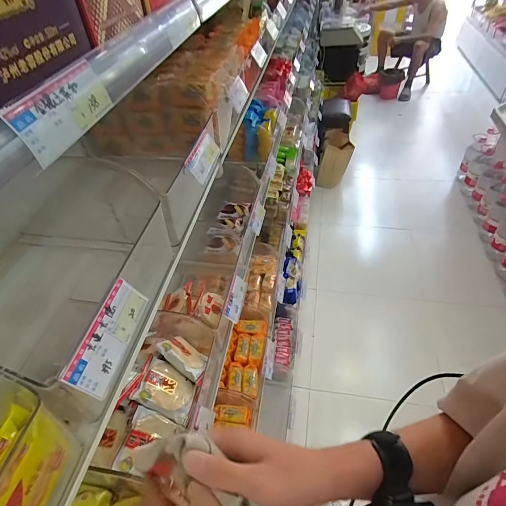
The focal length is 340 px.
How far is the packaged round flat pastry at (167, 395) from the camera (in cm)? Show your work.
Endpoints: (142, 379), (192, 405)
Actual size ≈ 9.0 cm
Apparent size = √((192 − 142)² + (405 − 379)²) = 56 px
Depth = focal length × actual size / apparent size = 340 × 9.0 / 56 = 54.6 cm
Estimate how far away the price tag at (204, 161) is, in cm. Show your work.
Endpoints: (213, 138), (191, 175)
Actual size ≈ 6.5 cm
Apparent size = √((213 − 191)² + (175 − 138)²) = 43 px
Depth = focal length × actual size / apparent size = 340 × 6.5 / 43 = 51.4 cm
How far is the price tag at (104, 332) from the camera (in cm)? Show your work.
Endpoints: (132, 287), (80, 391)
Actual size ≈ 10.6 cm
Apparent size = √((132 − 80)² + (391 − 287)²) = 116 px
Depth = focal length × actual size / apparent size = 340 × 10.6 / 116 = 31.1 cm
